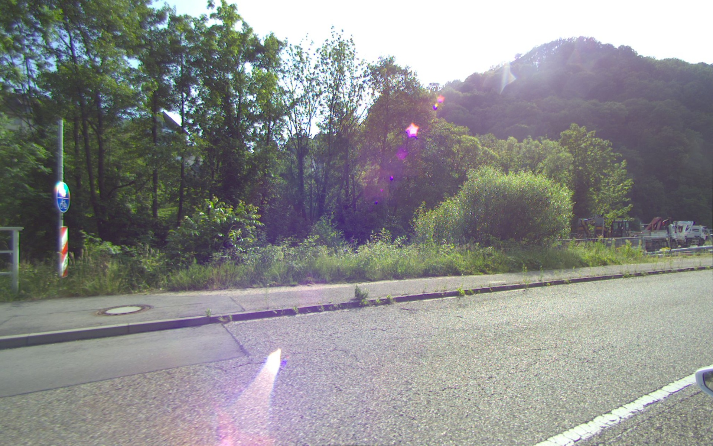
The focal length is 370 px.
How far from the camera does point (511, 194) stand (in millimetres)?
15393

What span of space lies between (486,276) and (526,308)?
308 centimetres

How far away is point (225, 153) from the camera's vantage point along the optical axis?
18.0 metres

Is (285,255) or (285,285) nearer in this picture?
(285,285)

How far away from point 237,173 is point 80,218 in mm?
6547

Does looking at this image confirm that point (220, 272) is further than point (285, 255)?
No

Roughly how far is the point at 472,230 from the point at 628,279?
6645mm

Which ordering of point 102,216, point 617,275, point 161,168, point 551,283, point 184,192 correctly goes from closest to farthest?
1. point 551,283
2. point 617,275
3. point 161,168
4. point 102,216
5. point 184,192

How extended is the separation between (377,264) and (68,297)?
21.5ft

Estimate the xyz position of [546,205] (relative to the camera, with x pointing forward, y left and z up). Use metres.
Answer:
(15.44, -7.89, 0.81)

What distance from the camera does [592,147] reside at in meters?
47.7

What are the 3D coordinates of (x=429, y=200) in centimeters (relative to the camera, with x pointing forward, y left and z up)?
(2241, -427, 149)

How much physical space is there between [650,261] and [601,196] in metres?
33.1

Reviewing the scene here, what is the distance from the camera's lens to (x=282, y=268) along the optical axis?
8.65m

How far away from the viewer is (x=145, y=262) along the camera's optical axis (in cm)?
784

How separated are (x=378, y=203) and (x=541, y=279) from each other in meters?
12.4

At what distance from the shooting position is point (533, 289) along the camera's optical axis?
8.42 m

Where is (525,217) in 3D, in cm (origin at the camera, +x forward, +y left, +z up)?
(1545, -701, 34)

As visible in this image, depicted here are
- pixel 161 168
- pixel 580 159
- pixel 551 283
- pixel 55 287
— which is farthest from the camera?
pixel 580 159

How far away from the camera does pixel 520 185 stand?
50.4ft

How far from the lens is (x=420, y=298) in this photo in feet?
23.7

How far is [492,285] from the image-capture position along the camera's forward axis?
332 inches

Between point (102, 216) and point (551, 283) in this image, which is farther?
point (102, 216)
